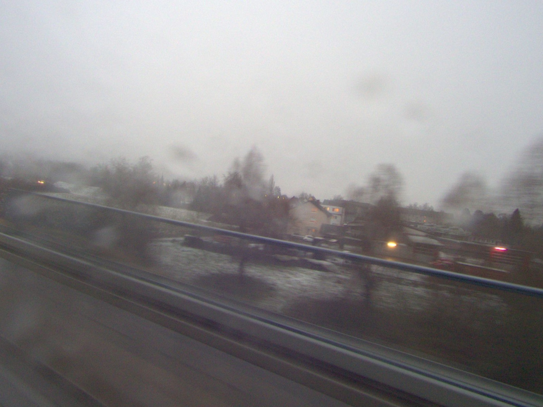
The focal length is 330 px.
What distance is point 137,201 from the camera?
23.4 m

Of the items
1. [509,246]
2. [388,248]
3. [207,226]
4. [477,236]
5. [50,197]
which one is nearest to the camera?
[207,226]

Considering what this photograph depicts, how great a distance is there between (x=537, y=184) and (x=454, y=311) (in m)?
14.8

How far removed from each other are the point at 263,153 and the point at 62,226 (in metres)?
36.2

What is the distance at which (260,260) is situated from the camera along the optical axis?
142 inches

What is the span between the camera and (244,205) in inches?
1605

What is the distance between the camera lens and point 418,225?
14375 millimetres

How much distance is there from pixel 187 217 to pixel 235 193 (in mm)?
34406

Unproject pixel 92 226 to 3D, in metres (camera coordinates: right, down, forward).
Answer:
(-2.91, 0.35, 5.33)

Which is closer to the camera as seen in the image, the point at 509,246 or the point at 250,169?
the point at 509,246

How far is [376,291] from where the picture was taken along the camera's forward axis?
548 inches

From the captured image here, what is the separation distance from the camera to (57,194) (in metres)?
5.91

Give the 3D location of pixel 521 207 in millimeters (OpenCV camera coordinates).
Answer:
(13695, 213, 18794)

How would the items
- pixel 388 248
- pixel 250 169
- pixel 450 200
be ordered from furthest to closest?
1. pixel 250 169
2. pixel 450 200
3. pixel 388 248

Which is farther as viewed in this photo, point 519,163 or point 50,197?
point 519,163

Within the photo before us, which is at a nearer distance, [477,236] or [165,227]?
[165,227]

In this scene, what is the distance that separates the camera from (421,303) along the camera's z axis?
15.0m

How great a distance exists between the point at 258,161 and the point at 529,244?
28.3 metres

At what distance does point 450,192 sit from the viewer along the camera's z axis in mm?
30052

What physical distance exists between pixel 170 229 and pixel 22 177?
40.6 metres

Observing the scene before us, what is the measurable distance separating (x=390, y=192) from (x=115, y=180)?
24924mm

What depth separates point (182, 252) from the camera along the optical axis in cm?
426

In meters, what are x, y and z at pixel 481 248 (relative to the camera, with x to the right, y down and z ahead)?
(13.18, 2.71, 21.37)
